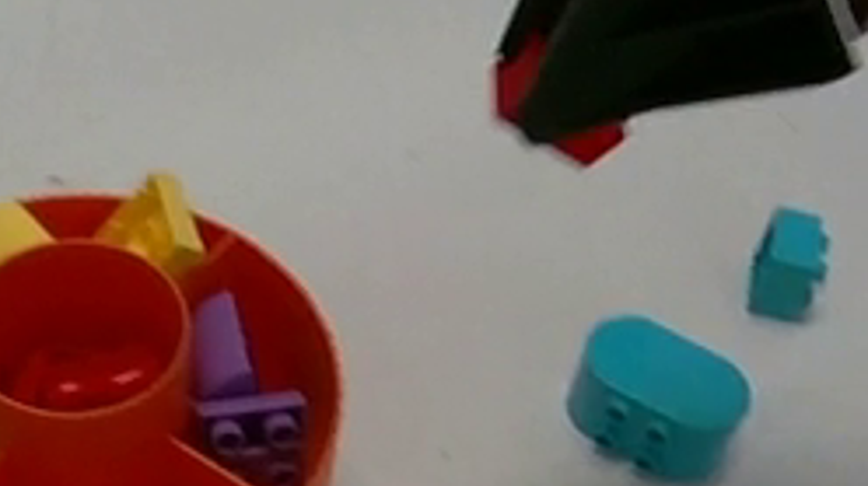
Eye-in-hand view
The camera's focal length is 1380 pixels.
To centre the teal rounded lego seen at 656,400 in view, should the wrist camera pan right or left?
a. left
b. right
b. right

Is the claim 'the teal rounded lego seen at 656,400 is not on the left side of the photo' correct?
a. yes
b. no
a. yes

